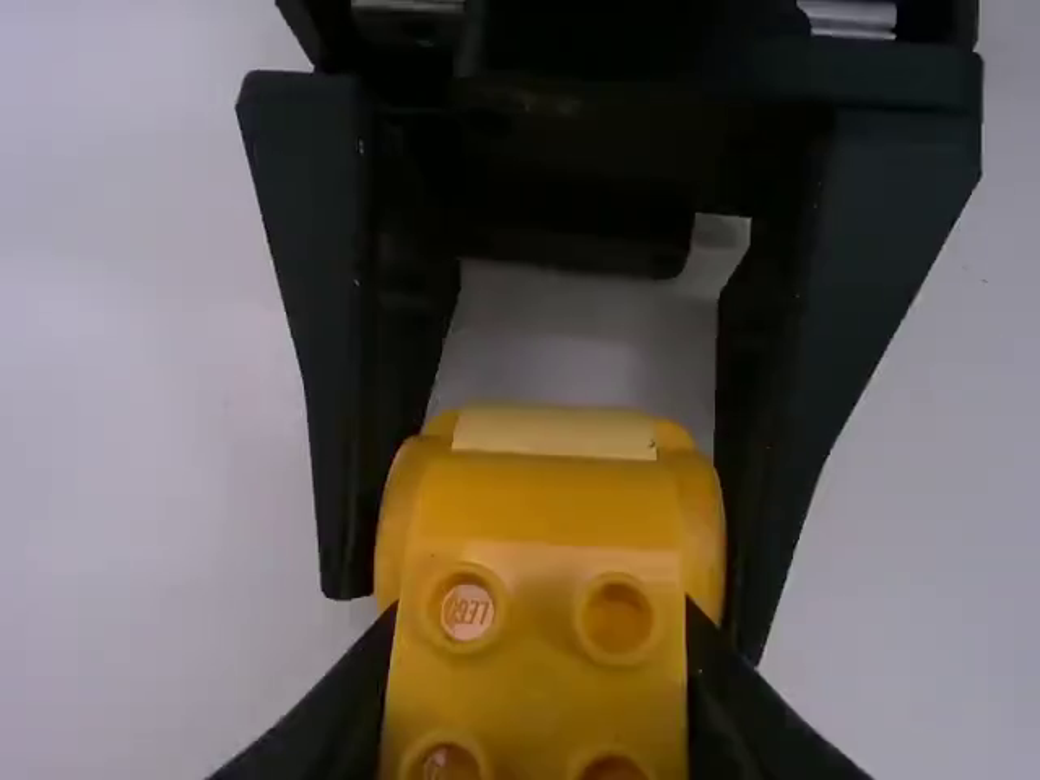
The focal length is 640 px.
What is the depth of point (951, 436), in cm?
13.7
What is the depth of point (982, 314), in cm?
14.9
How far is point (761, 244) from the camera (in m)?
0.11
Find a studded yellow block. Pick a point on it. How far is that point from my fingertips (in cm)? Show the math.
Where the fingertips would meet: at (537, 626), depth ~ 9.5 cm
Studded yellow block: at (550, 535), depth ~ 7.5 cm
Ahead = object depth - fingertip depth = 7.5 - 9.5 = -2.0 cm
Right of the fingertips ~ 0.1 cm
Down from the fingertips ~ -1.8 cm
Total distance = sqrt(ahead**2 + right**2 + down**2) = sqrt((-2.0)**2 + 0.1**2 + (-1.8)**2) = 2.7 cm
